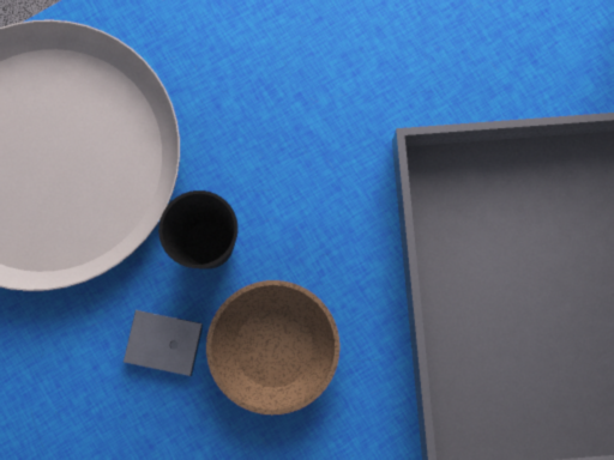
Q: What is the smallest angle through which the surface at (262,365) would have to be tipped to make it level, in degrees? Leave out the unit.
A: 0
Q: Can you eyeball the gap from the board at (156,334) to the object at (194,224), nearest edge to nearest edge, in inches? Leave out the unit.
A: 1.9
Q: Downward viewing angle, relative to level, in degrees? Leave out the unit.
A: 80
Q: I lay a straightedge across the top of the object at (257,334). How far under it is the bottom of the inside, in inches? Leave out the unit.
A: 1.1
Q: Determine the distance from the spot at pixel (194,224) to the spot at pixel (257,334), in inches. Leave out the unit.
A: 4.6
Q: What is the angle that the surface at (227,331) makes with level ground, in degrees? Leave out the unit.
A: 52
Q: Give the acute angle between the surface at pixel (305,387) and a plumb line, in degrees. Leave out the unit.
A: 37
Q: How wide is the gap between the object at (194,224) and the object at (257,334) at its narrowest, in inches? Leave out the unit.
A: 1.1
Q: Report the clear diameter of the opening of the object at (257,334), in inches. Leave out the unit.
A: 4.2
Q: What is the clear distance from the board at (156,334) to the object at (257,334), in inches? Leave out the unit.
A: 0.7
